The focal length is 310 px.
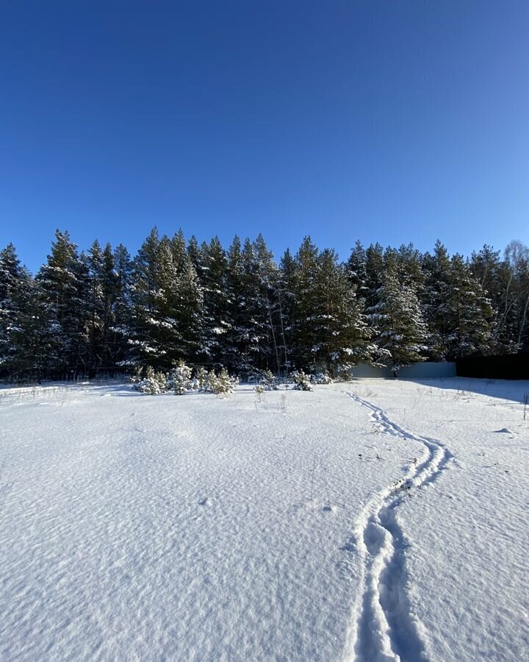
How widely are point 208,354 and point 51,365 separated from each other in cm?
1130

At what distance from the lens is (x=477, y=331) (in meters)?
24.5

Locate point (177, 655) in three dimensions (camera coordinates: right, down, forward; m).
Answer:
(-0.34, 1.26, 1.22)

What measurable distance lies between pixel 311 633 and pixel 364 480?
5.67 ft

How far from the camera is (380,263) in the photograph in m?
27.4

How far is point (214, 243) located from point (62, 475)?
74.4 ft

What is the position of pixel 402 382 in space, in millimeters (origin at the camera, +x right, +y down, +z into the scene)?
(8431, 3125, 19188)

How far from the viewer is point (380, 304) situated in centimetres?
2273

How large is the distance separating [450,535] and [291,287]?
2206 centimetres

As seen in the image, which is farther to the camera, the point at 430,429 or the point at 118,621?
the point at 430,429

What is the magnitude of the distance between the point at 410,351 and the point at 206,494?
72.6 ft

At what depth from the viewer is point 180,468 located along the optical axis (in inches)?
131

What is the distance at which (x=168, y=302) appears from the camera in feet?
68.4

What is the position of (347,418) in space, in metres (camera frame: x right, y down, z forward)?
(1.61, 1.69, 6.09)

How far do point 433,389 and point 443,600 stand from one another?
14491 mm

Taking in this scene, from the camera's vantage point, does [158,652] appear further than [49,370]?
No

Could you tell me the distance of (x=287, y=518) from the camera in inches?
88.4

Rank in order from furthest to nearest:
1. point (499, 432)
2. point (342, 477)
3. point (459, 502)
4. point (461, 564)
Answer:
point (499, 432) → point (342, 477) → point (459, 502) → point (461, 564)

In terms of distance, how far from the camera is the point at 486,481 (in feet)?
9.24

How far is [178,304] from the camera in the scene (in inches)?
829

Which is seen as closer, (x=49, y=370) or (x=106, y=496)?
(x=106, y=496)

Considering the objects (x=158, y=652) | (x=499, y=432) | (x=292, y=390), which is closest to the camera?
(x=158, y=652)

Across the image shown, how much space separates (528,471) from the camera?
121 inches
